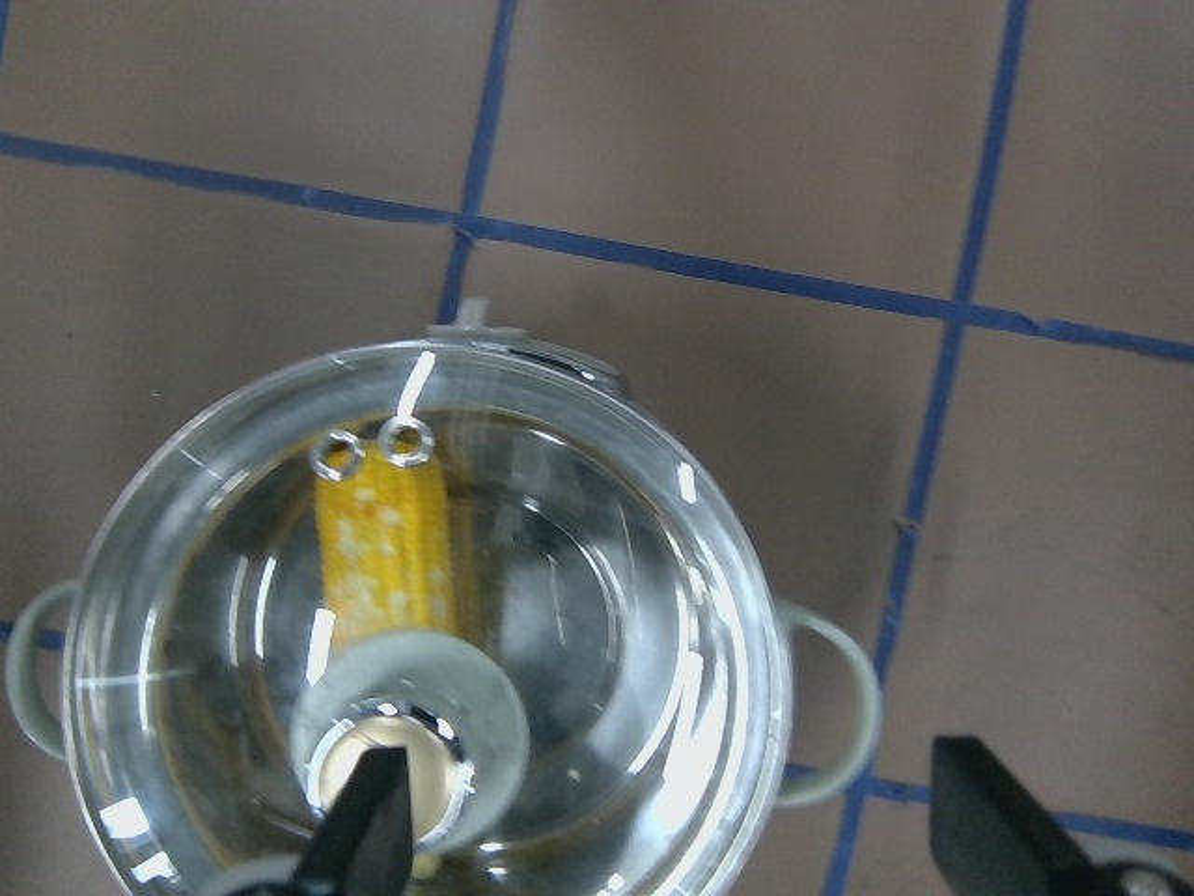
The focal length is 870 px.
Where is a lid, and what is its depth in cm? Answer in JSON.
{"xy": [433, 546], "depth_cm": 34.2}
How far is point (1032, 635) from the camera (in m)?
0.429
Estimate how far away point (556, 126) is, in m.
0.421
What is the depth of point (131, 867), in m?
0.296
